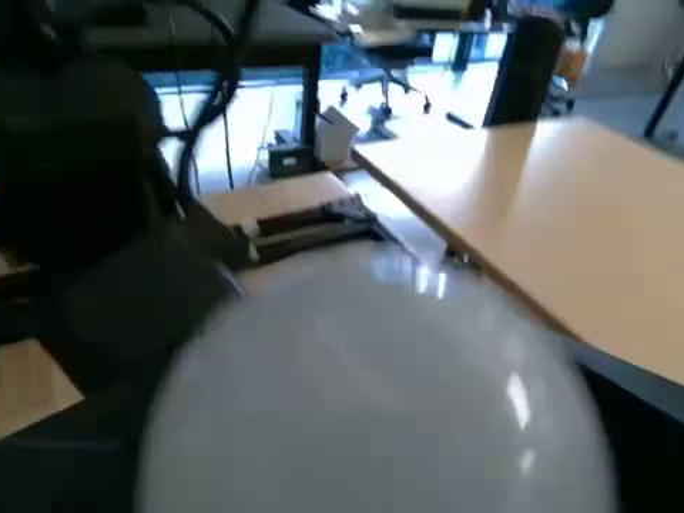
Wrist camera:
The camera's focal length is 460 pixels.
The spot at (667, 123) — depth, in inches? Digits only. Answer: 133.7
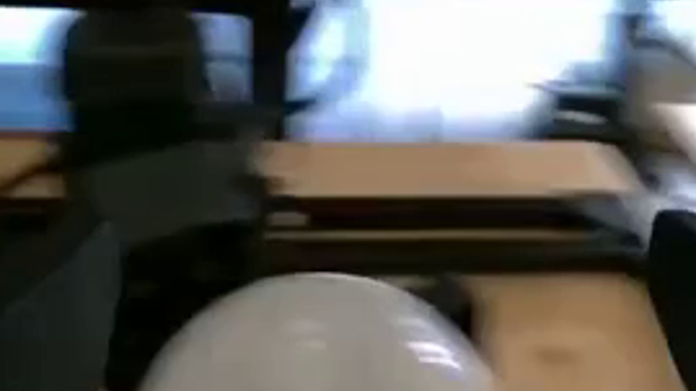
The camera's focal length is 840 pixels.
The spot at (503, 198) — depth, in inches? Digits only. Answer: 26.8
